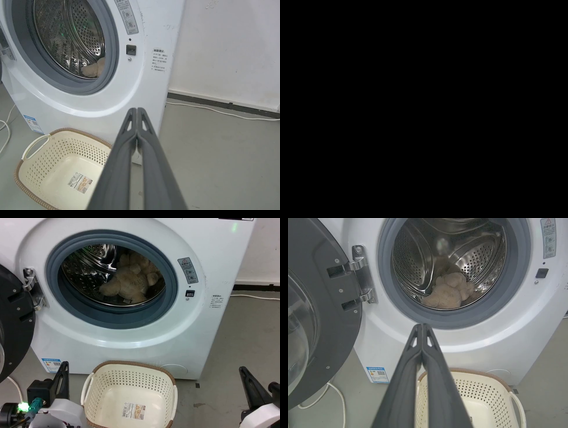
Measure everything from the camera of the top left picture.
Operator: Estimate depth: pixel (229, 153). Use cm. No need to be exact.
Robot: Around 68 cm.
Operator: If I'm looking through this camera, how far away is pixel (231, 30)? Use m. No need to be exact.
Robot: The camera is 0.67 m from pixel (231, 30).
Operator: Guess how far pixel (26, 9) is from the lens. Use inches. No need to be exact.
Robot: 15 in.
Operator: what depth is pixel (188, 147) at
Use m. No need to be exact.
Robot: Somewhere near 0.69 m.
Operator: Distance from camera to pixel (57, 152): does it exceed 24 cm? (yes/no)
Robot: yes
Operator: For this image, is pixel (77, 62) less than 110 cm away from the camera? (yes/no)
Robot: yes
